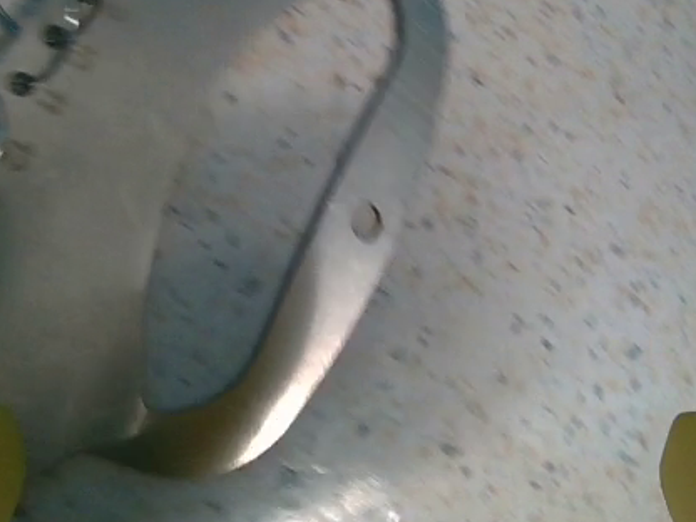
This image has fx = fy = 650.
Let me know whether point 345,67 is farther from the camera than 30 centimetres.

no

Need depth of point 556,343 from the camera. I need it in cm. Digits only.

16.8

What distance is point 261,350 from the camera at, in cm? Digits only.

12.9

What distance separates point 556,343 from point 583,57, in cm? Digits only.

7.9

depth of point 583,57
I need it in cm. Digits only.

17.8

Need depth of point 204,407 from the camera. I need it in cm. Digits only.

12.3

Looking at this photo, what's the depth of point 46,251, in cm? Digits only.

10.9

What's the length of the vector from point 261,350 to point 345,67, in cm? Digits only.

6.3

